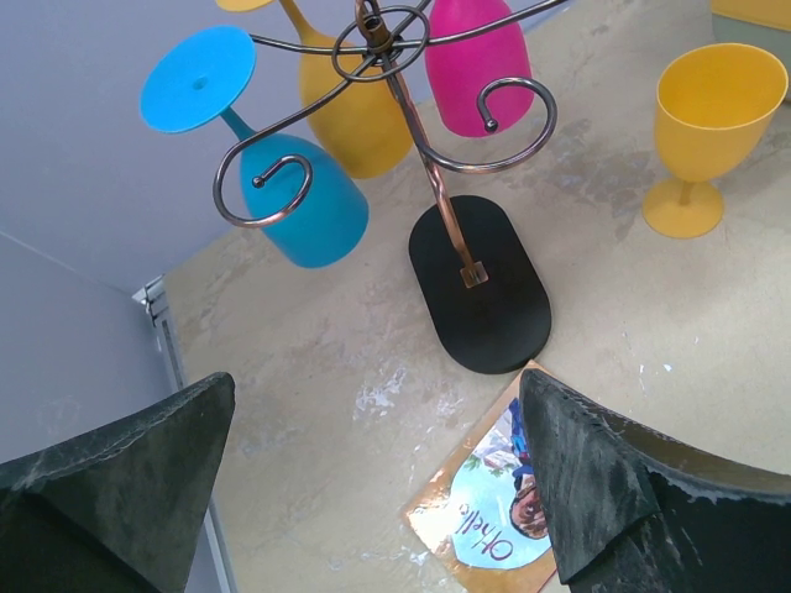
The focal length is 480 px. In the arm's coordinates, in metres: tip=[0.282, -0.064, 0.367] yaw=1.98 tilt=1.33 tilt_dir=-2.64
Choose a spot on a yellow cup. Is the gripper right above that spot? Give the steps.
Yellow cup: at (721, 93)
Going straight down, the gripper lands at: (517, 491)
Error right in the picture ≈ 0.217 m
Error up in the picture ≈ 0.289 m
Picture right, in the arm's axes = (cos(yaw), sin(yaw)) = (cos(1.98), sin(1.98)) = (-0.398, 0.917)
Picture up, in the arm's axes = (-sin(yaw), cos(yaw)) = (-0.917, -0.398)
Move = error right × picture right + error up × picture up = 0.217 × (-0.398, 0.917) + 0.289 × (-0.917, -0.398) = (-0.351, 0.084) m
Goal = tip + move = (0.282, -0.064) + (-0.351, 0.084) = (-0.069, 0.020) m
Distance to move = √((-0.351)² + 0.084²) = 0.361 m
Lined up (within 0.02 m)? 0.361 ≥ 0.02, so no
